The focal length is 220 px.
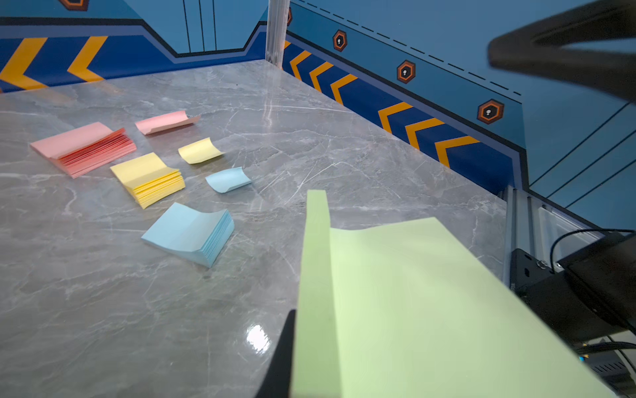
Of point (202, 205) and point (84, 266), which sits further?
point (202, 205)

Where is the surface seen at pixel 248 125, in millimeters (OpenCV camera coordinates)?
(-118, -124, 422)

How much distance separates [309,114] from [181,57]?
0.34 m

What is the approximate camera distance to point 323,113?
1.729ft

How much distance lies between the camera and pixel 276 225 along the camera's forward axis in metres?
0.29

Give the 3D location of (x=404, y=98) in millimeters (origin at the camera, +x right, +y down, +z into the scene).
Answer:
(237, -228, 559)

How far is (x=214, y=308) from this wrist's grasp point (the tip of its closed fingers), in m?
0.15

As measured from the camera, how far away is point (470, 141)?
513 mm

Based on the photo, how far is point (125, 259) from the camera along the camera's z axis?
0.22 meters

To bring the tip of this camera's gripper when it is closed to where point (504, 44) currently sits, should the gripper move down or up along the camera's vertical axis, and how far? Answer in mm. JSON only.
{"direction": "up", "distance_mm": 113}

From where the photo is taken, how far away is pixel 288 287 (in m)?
0.24

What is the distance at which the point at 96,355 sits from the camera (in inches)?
6.72

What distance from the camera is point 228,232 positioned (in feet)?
0.84

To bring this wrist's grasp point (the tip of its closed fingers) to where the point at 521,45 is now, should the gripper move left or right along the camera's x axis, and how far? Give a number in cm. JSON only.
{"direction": "right", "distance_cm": 9.0}

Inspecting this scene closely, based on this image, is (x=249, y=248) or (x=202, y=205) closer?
(x=249, y=248)

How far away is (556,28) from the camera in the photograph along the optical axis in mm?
92

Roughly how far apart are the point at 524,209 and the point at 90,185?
0.73 metres

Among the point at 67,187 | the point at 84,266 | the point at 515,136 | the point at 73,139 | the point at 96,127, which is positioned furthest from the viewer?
the point at 515,136

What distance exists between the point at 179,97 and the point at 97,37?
0.546 feet

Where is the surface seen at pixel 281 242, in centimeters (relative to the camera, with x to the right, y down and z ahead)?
(-3.6, 5.5, 27.4)

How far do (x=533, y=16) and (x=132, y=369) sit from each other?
693mm

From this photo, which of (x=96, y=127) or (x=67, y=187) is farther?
(x=96, y=127)

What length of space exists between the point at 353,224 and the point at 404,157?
24.2 centimetres

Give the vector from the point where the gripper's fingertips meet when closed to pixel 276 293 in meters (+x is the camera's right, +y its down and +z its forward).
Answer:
(-0.036, 0.045, 0.138)

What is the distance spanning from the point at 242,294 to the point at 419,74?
0.56m

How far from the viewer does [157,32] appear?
1.551 feet

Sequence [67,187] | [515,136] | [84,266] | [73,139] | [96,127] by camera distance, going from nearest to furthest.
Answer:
[84,266] → [67,187] → [73,139] → [96,127] → [515,136]
